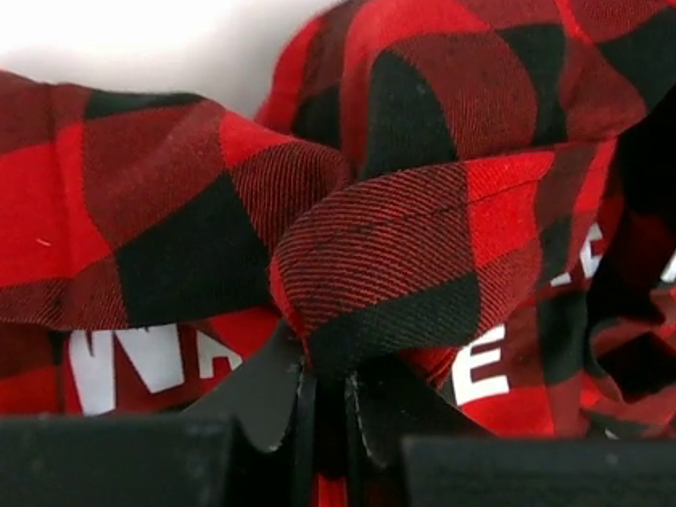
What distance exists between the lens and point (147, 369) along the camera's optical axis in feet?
0.706

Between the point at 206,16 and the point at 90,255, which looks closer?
the point at 90,255

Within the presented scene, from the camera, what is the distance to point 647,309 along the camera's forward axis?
263mm

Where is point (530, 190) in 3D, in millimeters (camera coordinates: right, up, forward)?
(37, 12, 122)

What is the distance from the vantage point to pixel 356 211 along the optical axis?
100 mm

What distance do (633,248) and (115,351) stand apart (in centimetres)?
22.0

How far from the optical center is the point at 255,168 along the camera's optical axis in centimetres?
13.1

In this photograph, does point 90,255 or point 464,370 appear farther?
point 464,370

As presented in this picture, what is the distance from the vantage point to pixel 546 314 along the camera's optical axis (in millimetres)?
275

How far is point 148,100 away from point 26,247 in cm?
4.7

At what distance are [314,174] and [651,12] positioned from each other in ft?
0.459

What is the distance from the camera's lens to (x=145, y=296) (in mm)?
135

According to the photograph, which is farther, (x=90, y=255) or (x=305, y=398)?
(x=90, y=255)

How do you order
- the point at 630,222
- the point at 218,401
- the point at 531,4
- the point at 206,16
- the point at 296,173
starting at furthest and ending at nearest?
1. the point at 630,222
2. the point at 206,16
3. the point at 531,4
4. the point at 296,173
5. the point at 218,401

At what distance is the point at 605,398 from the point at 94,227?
0.237 m

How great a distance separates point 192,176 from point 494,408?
0.650ft

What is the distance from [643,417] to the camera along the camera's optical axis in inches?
11.62

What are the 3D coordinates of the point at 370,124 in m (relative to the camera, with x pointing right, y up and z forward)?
(0.006, 0.025, 0.119)

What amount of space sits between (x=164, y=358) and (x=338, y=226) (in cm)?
13.6

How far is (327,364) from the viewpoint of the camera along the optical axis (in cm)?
9.8

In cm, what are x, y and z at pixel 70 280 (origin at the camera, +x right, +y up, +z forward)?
(-6.0, -0.6, 14.0)

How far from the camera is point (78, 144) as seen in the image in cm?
15.1

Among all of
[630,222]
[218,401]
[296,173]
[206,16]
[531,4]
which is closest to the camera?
[218,401]
